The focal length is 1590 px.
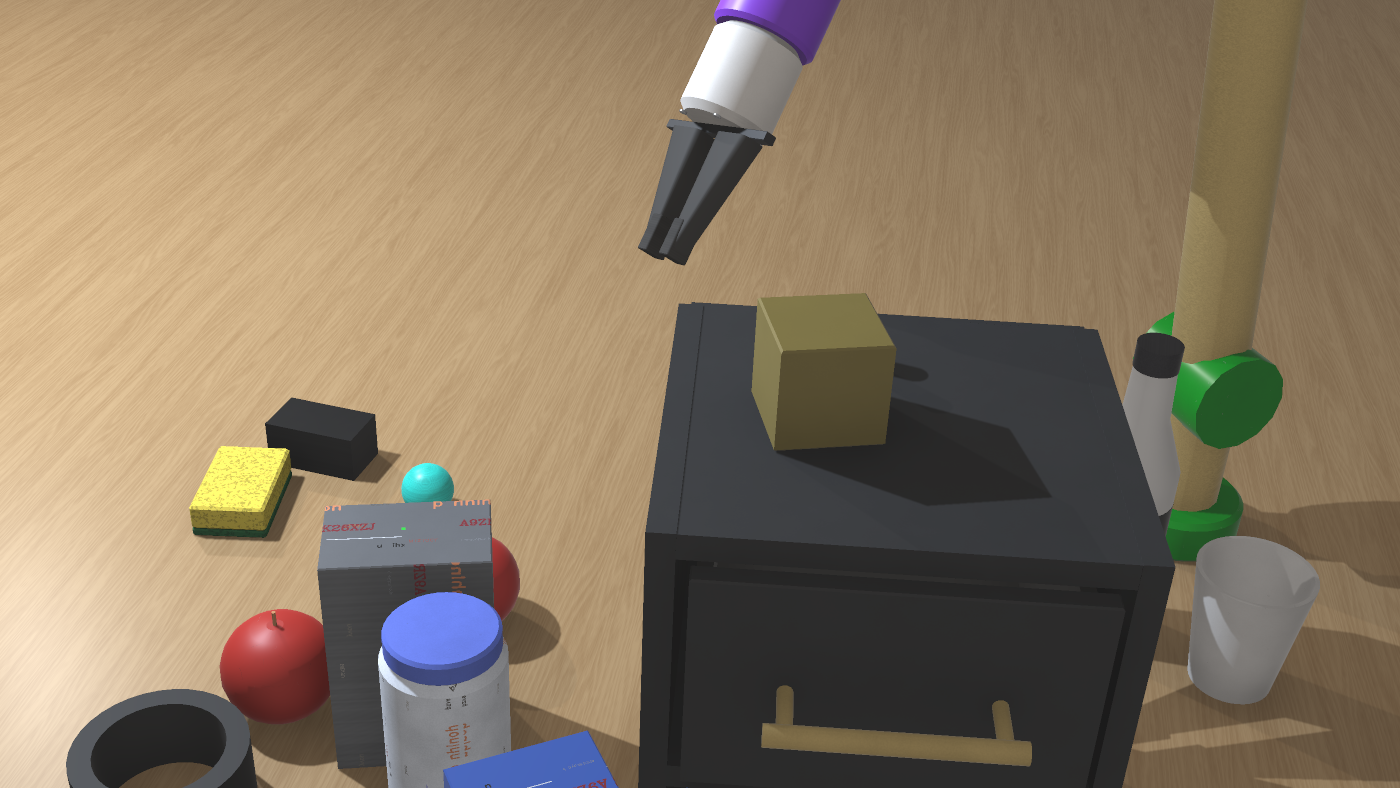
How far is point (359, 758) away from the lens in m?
0.987

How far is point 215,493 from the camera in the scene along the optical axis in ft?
3.910

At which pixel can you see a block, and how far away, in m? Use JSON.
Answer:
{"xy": [822, 371], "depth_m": 0.757}

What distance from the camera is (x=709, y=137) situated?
0.975 metres

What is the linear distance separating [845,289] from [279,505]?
615 mm

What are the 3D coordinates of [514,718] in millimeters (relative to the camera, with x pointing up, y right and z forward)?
(-211, -121, 1035)

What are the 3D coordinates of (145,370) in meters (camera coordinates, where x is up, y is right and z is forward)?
(0.021, -0.484, 1.391)

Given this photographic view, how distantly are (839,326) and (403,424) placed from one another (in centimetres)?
64.7

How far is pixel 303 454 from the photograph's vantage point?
4.135 ft

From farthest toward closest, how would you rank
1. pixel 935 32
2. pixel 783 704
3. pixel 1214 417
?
pixel 935 32
pixel 1214 417
pixel 783 704

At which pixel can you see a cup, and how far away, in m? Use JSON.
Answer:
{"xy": [1242, 630], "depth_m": 1.035}

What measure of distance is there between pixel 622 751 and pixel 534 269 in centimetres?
68.3

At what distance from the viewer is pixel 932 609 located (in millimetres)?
713

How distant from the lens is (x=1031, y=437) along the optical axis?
0.797 m

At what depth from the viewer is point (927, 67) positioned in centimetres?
214.9

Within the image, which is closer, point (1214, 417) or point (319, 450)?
point (1214, 417)

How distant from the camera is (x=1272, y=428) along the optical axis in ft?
4.539

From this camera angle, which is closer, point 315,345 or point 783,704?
point 783,704

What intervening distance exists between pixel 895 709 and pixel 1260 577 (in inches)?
17.82
